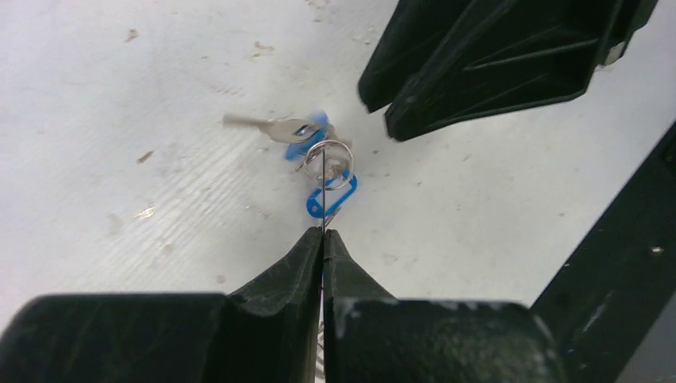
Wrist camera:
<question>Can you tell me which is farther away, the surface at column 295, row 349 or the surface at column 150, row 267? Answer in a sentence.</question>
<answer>Of the surface at column 295, row 349 and the surface at column 150, row 267, the one farther from the camera is the surface at column 150, row 267.</answer>
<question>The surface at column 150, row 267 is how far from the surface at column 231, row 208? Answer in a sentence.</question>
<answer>The real-world distance between the surface at column 231, row 208 and the surface at column 150, row 267 is approximately 7.4 centimetres.</answer>
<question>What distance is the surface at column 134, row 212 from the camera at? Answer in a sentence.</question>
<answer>The camera is separated from the surface at column 134, row 212 by 25.8 centimetres.</answer>
